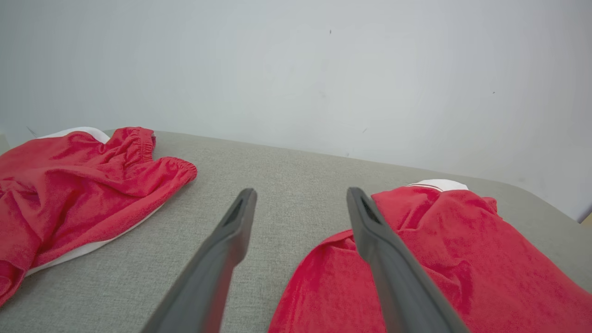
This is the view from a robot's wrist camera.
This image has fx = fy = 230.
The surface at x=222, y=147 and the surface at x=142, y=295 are 27.1 cm apart.
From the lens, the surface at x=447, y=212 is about 25.3 cm away.
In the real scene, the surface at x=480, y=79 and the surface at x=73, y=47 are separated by 118.6 cm, point to point.
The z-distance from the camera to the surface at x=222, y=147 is 41.2 cm.
